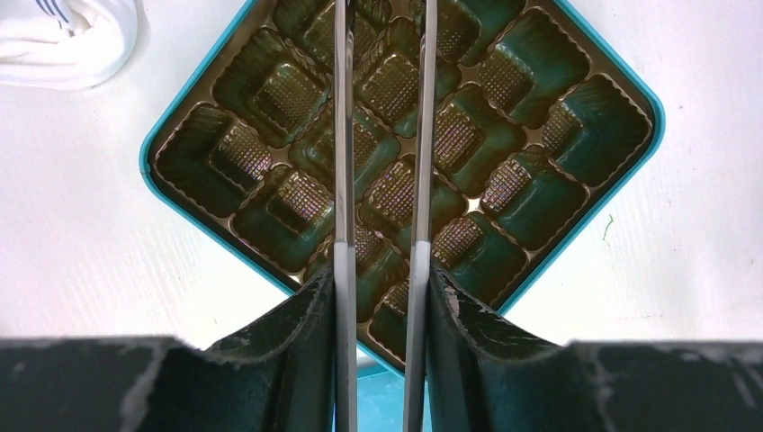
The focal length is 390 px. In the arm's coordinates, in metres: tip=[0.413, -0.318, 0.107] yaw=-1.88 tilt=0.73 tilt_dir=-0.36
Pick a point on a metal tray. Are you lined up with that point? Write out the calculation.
Metal tray: pixel (255, 83)
Spot straight below the gripper: (378, 235)
Gap right in the picture ≈ -0.065 m
Gap up in the picture ≈ 0.081 m
Picture right, in the arm's axes = (cos(yaw), sin(yaw)) = (cos(-1.88), sin(-1.88)) = (-0.304, -0.953)
Picture up, in the arm's axes = (-sin(yaw), cos(yaw)) = (0.953, -0.304)
Move = gap right · picture right + gap up · picture up = -0.065 · (-0.304, -0.953) + 0.081 · (0.953, -0.304) = (0.097, 0.037) m
Goal = tip + move = (0.413, -0.318) + (0.097, 0.037) = (0.510, -0.281) m
Distance to move = √(0.097² + 0.037²) = 0.104 m
Lined up (within 0.02 m)? 0.104 ≥ 0.02, so no
